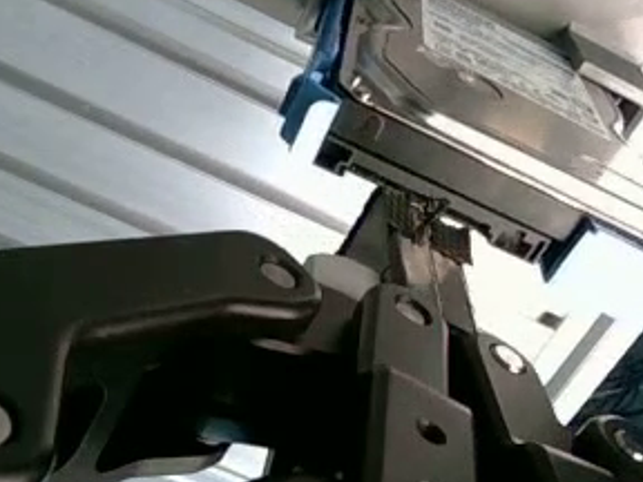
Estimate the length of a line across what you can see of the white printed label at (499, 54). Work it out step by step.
Actual size ≈ 6.1 cm
Edge pixels: (423, 17), (593, 100)
Size in pixels = √((593 − 423)² + (100 − 17)²) = 189 px
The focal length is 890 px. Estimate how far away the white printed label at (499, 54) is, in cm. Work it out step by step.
Distance from the camera = focal length × actual size / size in pixels = 890 × 6.1 / 189 = 28.7 cm
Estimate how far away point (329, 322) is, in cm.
12.2
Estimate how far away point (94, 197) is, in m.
0.388
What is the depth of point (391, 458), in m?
0.087
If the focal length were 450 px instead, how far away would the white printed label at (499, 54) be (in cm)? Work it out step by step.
Distance from the camera = focal length × actual size / size in pixels = 450 × 6.1 / 189 = 14.5 cm
